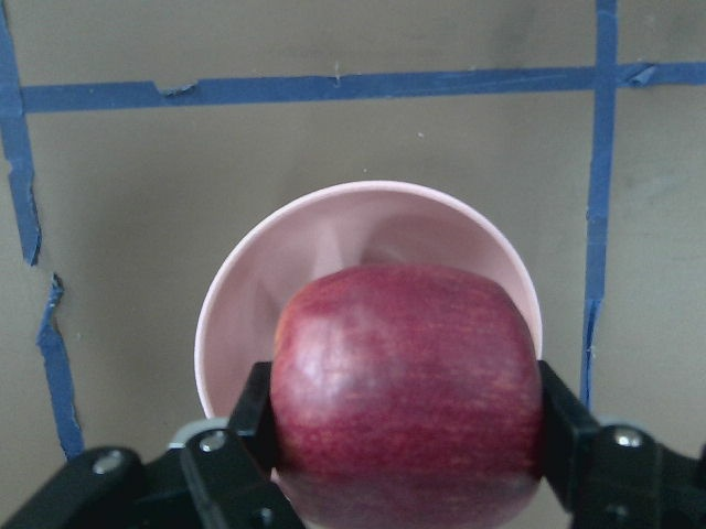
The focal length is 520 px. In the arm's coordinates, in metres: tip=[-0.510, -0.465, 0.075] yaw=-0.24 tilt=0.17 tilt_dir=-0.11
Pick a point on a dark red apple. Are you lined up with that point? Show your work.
Dark red apple: pixel (407, 386)
Where the gripper would land: (399, 387)
Offset right in the picture: about -0.007 m
Offset up in the picture: about 0.021 m
Picture right, in the arm's axes = (cos(yaw), sin(yaw)) = (cos(-0.24), sin(-0.24)) = (0.971, -0.238)
Picture up, in the arm's axes = (-sin(yaw), cos(yaw)) = (0.238, 0.971)
Move = offset right * picture right + offset up * picture up = -0.007 * (0.971, -0.238) + 0.021 * (0.238, 0.971) = (-0.002, 0.022) m
Goal = tip + move = (-0.510, -0.465) + (-0.002, 0.022) = (-0.512, -0.443) m
Length of the move = sqrt((-0.002)^2 + 0.022^2) = 0.022 m
Lined up (within 0.02 m)? 0.022 >= 0.02, so no
